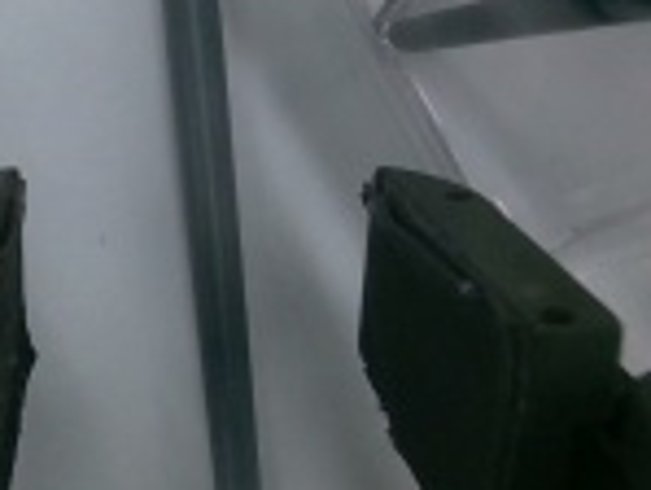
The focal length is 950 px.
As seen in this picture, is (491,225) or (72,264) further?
(72,264)

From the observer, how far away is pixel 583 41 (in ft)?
0.49

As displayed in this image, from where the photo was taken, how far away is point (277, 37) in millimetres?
144

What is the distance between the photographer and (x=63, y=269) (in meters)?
0.14

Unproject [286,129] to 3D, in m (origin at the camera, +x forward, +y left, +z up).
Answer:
(0.142, 0.006, 0.017)

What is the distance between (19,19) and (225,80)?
33 millimetres

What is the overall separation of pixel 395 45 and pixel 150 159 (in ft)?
0.13

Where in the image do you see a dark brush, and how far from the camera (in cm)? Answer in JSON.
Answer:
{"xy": [207, 321], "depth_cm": 13.6}

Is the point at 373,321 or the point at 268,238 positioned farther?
the point at 268,238

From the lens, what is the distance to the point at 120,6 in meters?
0.14

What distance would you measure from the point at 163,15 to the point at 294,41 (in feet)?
0.07

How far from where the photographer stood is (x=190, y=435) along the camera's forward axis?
0.14 metres

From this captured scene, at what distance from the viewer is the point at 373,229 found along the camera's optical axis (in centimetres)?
10.1

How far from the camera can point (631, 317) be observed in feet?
0.48

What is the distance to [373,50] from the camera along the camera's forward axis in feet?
0.48

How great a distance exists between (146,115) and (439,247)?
0.07m

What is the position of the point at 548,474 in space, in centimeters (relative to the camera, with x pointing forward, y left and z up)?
(7.9, -1.6, -1.7)
